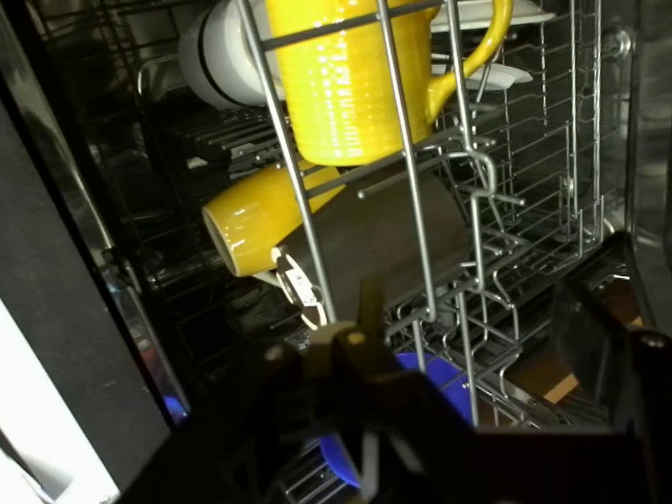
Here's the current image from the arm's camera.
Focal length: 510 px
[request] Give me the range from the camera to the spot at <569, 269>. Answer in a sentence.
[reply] The range from the camera to the spot at <569, 269> is 65.8 centimeters.
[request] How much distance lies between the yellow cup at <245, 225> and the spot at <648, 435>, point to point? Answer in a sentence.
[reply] Taking depth into account, the yellow cup at <245, 225> and the spot at <648, 435> are 33.3 centimeters apart.
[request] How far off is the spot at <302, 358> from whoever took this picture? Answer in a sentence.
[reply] In this image, the depth of the spot at <302, 358> is roughly 12.0 centimeters.
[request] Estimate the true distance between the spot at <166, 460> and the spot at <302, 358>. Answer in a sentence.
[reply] Measured in 3D, the distance from the spot at <166, 460> to the spot at <302, 358> is 4.0 centimeters.
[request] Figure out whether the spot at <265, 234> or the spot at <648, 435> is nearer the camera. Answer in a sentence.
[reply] Of the spot at <648, 435> and the spot at <265, 234>, the shallower in depth is the spot at <648, 435>.
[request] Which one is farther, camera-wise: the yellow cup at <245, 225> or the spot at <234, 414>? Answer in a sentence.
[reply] From the camera's viewpoint, the farther of the yellow cup at <245, 225> and the spot at <234, 414> is the yellow cup at <245, 225>.
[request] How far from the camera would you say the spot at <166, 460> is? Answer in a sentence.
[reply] From the lens, the spot at <166, 460> is about 8.6 centimeters away.
